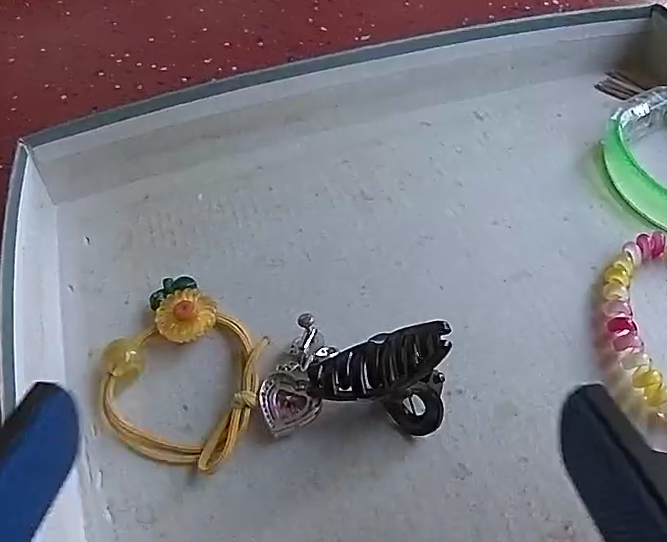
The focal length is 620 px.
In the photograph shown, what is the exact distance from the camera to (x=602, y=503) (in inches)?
3.69

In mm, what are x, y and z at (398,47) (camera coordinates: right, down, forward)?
(26, -87, 229)

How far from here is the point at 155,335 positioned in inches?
7.58

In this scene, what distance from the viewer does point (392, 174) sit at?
230 mm

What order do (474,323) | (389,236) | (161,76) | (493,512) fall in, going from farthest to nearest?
(161,76) > (389,236) > (474,323) > (493,512)

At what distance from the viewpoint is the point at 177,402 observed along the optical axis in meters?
0.180

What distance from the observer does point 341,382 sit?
0.166 metres

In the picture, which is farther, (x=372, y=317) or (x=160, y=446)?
(x=372, y=317)

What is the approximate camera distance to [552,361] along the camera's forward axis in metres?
0.182

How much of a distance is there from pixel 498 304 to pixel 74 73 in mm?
239

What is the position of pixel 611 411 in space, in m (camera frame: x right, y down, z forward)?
(0.048, 0.025, 0.098)

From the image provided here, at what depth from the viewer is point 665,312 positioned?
0.621 feet

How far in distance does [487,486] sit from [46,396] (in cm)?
11.7

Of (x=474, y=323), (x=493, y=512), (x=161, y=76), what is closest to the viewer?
(x=493, y=512)

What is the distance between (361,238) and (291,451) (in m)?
0.079

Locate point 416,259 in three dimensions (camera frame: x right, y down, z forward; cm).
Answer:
(2.8, -0.4, 20.7)

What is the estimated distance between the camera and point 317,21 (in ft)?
1.001

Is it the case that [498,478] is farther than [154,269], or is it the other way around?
[154,269]

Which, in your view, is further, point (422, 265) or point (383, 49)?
point (383, 49)

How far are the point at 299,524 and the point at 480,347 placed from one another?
0.076 metres

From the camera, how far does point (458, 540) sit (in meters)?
0.153

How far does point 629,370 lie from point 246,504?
0.389ft

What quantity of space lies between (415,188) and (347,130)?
0.135 ft
